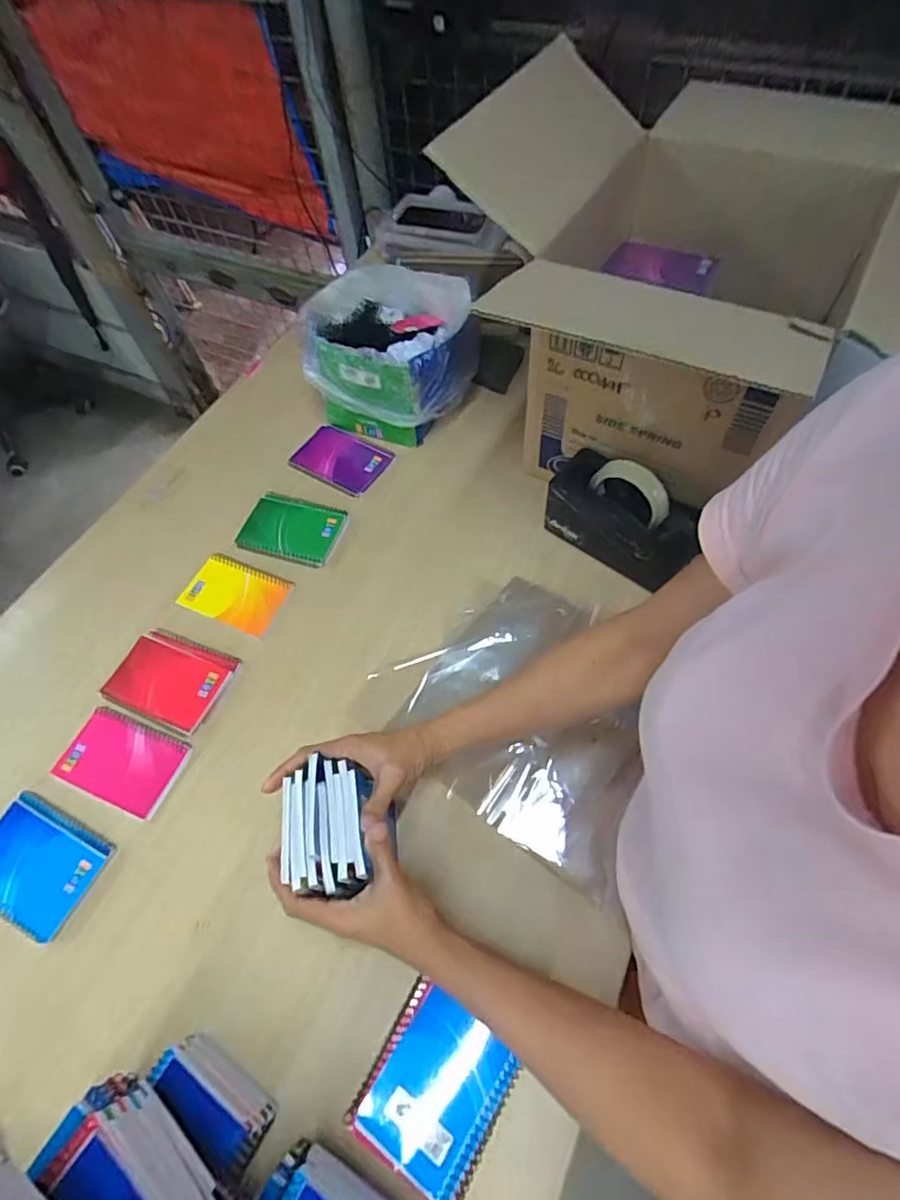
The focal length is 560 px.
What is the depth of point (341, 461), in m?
0.800
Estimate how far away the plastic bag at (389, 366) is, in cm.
81.5
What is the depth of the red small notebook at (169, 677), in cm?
63.9
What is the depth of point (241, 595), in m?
0.704
